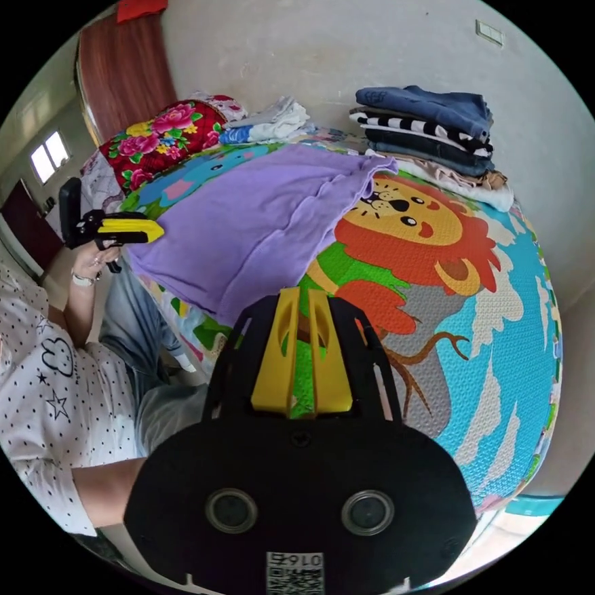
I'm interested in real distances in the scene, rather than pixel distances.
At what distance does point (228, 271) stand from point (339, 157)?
561 millimetres

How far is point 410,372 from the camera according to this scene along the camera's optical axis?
216 millimetres

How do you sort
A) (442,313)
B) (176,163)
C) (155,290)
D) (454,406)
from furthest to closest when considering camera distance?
1. (176,163)
2. (155,290)
3. (442,313)
4. (454,406)

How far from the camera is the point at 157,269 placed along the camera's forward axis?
1.218 feet

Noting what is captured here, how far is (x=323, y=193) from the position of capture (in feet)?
1.46

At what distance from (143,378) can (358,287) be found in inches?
29.29

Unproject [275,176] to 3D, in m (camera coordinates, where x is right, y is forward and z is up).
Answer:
(-0.072, 0.536, 0.383)

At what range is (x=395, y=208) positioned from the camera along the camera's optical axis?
40.7cm

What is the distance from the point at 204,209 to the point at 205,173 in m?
0.41

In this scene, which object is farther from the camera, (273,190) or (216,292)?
(273,190)

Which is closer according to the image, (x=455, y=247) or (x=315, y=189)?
(x=455, y=247)

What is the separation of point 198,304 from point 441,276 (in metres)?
0.44

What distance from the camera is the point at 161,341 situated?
84.1cm

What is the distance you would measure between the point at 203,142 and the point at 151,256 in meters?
1.09

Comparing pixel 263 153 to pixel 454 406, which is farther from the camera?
pixel 263 153

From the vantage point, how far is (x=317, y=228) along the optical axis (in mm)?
361

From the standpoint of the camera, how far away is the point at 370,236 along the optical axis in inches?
14.03

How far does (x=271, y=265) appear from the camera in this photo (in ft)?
1.07

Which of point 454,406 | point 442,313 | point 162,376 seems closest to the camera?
point 454,406

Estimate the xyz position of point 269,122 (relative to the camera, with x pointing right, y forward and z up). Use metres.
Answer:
(-0.151, 0.756, 0.926)

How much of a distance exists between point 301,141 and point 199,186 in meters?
0.61

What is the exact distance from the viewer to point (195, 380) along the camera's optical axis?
0.97m

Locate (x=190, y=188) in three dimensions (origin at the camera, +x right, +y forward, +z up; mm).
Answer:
(-432, 625, 432)
